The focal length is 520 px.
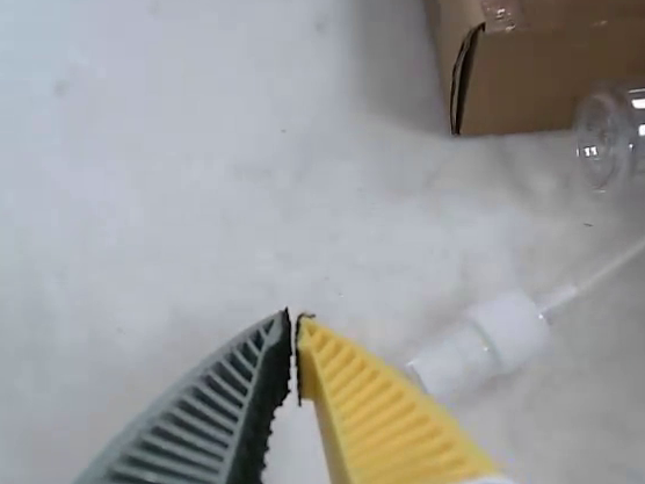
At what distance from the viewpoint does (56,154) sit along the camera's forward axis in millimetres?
244

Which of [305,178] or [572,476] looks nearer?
[572,476]

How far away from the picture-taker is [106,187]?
0.23 meters

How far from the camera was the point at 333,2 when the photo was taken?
0.895ft

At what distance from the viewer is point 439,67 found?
0.777 ft

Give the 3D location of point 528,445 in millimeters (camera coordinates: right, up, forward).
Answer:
(60, -60, 153)

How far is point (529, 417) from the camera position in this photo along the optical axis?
159 millimetres

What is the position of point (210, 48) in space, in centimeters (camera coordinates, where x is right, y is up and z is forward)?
(-5.7, 9.9, 26.9)

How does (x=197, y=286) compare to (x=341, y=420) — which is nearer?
(x=341, y=420)

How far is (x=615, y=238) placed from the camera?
0.598 ft

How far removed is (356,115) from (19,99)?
0.17 m

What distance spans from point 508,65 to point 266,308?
12.0 cm

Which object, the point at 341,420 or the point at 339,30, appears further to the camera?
the point at 339,30

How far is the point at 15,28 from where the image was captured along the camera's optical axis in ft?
1.00

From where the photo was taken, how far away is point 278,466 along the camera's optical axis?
16.2 centimetres

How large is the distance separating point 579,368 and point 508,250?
0.05 metres

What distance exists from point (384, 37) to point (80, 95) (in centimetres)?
15.3

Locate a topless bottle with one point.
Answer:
[637,136]
